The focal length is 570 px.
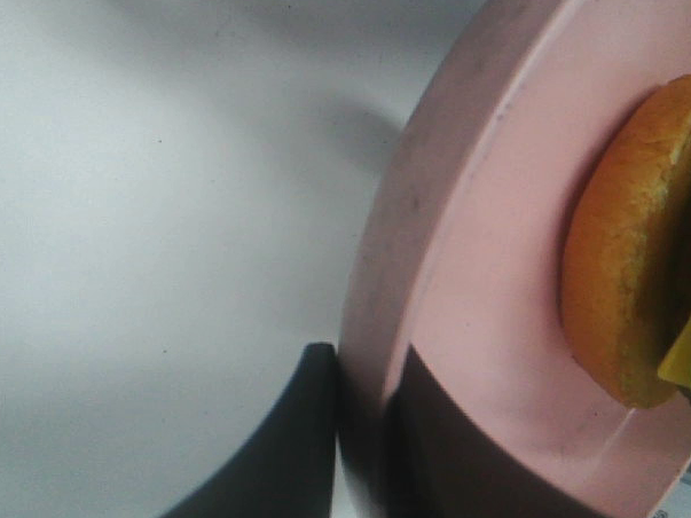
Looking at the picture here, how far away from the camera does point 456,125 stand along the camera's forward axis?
8.3 centimetres

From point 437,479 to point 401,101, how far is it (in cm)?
23.0

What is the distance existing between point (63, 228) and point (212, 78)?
0.073m

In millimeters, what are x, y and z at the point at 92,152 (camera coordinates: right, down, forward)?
(-80, -34, 181)

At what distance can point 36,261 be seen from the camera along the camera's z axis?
176mm

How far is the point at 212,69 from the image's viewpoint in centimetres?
20.4

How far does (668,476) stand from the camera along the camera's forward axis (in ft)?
0.614

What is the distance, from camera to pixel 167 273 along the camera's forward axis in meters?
0.208

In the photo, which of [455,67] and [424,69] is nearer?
[455,67]

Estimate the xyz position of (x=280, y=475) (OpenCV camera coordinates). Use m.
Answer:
(-0.008, 0.026, 0.071)

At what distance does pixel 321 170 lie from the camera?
0.249 meters

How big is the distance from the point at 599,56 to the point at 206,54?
131 millimetres

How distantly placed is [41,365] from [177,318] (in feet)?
0.152

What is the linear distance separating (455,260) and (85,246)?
4.77 inches

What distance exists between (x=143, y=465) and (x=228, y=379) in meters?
0.043

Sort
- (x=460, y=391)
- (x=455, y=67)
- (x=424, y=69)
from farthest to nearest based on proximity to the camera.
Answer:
(x=424, y=69) > (x=460, y=391) > (x=455, y=67)

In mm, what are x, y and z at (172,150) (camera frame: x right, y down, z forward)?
(-60, -38, 199)

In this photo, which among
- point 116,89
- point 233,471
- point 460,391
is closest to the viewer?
point 233,471

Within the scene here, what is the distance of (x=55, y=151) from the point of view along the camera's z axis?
17.3 cm

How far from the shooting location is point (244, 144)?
0.219 m

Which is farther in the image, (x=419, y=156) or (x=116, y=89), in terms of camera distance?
(x=116, y=89)

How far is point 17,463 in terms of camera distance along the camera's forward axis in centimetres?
18.6

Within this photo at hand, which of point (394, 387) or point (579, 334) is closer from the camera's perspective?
point (394, 387)
